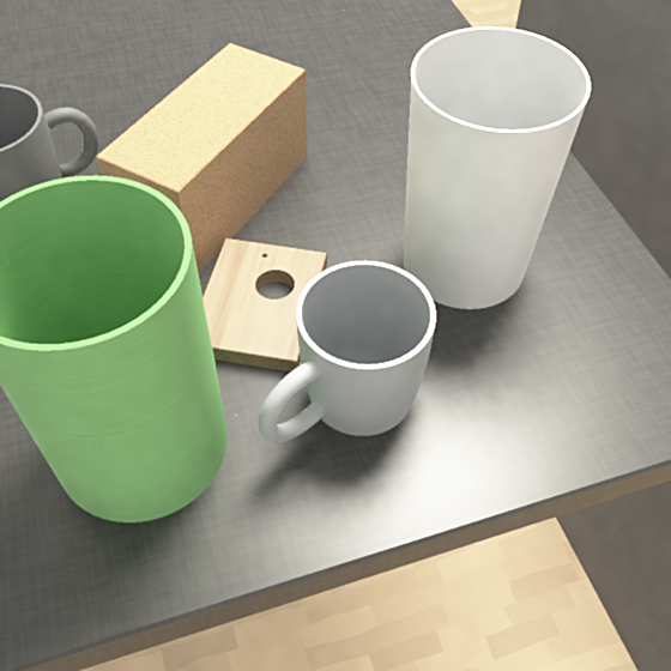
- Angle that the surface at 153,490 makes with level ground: 89 deg
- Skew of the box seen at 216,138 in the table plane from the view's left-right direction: 60 deg
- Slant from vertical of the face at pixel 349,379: 1 deg
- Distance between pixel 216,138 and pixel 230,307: 109 millimetres
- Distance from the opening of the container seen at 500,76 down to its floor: 141 millimetres
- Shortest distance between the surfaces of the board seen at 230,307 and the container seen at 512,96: 53 millimetres
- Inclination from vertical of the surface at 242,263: 90 deg
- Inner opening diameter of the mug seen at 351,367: 69 millimetres
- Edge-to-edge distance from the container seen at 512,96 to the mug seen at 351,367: 47 millimetres
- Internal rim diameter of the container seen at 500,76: 94 millimetres
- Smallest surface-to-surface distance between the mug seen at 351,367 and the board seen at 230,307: 8 millimetres
